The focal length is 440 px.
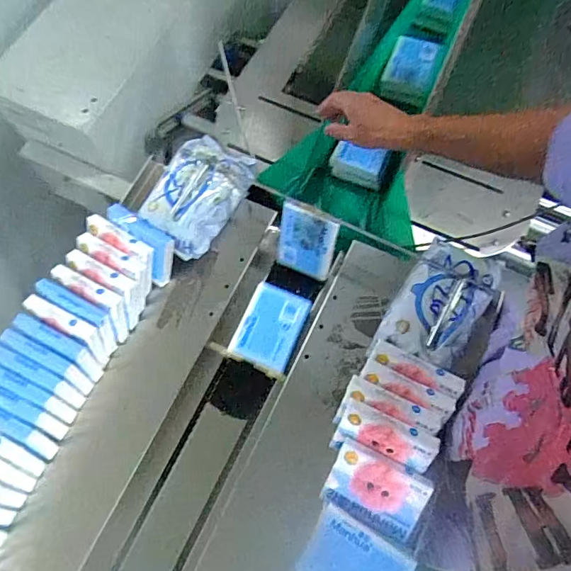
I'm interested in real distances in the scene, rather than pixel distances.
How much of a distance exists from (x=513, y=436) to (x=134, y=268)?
51.7cm

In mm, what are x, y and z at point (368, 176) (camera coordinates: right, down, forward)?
(139, -184, 748)

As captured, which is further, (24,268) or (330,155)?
(24,268)

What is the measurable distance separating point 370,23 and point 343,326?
0.47 m

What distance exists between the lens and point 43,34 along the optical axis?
999 mm

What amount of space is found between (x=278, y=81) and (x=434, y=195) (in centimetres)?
44.0

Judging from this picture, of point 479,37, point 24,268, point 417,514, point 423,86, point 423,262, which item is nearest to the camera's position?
point 417,514

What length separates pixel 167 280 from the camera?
705 millimetres

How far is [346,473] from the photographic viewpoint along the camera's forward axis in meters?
0.56

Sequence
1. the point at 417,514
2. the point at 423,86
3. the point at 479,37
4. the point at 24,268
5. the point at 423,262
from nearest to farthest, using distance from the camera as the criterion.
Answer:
the point at 417,514 → the point at 423,262 → the point at 479,37 → the point at 423,86 → the point at 24,268

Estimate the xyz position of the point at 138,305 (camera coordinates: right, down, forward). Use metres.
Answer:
(-0.221, 0.030, 0.668)

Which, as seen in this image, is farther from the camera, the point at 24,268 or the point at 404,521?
the point at 24,268

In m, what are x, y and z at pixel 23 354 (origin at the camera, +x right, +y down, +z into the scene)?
(-0.361, 0.095, 0.612)

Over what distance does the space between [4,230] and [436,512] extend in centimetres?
125.2

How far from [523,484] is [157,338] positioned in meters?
0.53

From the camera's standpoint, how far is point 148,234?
663 millimetres

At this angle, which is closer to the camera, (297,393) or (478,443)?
(478,443)

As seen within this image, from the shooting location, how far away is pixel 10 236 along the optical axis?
124.1 centimetres

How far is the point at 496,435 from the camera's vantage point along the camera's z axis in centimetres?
38.5

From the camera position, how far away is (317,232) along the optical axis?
63.9 centimetres

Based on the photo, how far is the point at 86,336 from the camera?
2.018 feet

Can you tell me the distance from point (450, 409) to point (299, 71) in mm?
650

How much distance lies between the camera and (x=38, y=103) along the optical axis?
899mm
